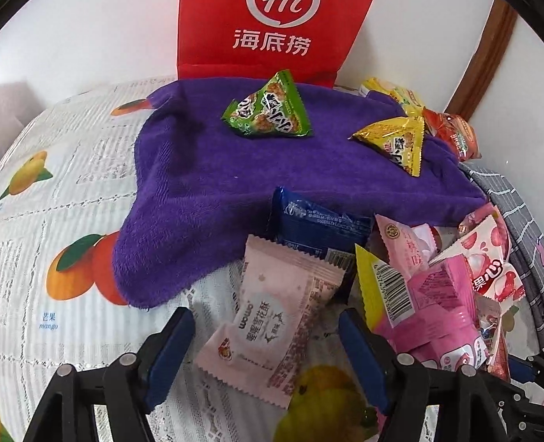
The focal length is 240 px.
farther object (pixel (x=291, y=338) | pixel (x=94, y=216)): pixel (x=94, y=216)
depth reading for pixel (x=375, y=140) (millimetres): 242
pixel (x=291, y=338) to pixel (x=258, y=398) straight line (millimetres): 37
pixel (x=331, y=368) depth (from camera) (millimetres): 110
range delta pixel (x=166, y=73) minus pixel (x=258, y=398) (millimetres): 232
pixel (x=128, y=245) distance to camera (millimetres): 108
pixel (x=375, y=140) to pixel (x=128, y=245) dist (millimetres): 255
